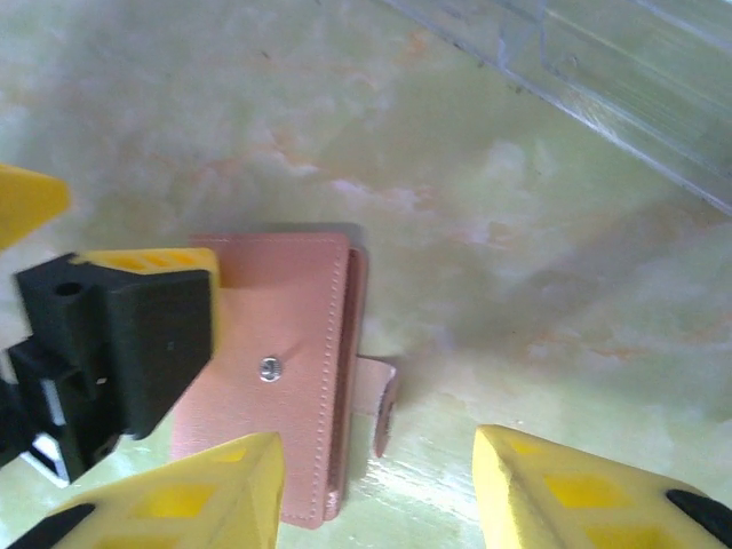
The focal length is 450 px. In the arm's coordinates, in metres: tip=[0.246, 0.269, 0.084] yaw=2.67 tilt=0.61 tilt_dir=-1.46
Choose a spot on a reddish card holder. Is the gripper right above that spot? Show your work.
Reddish card holder: at (280, 374)
Going straight down, the gripper lands at: (448, 387)
Error right in the picture ≈ -0.064 m
Error up in the picture ≈ 0.004 m
Picture right, in the arm's axes = (cos(yaw), sin(yaw)) = (cos(2.67), sin(2.67)) = (-0.891, 0.454)
Picture up, in the arm's axes = (-sin(yaw), cos(yaw)) = (-0.454, -0.891)
Move = error right × picture right + error up × picture up = -0.064 × (-0.891, 0.454) + 0.004 × (-0.454, -0.891) = (0.055, -0.033) m
Target = tip + move = (0.246, 0.269) + (0.055, -0.033) = (0.301, 0.236) m
Length of the move = √(0.055² + (-0.033)²) = 0.064 m
Lined up (within 0.02 m)? 0.064 ≥ 0.02, so no
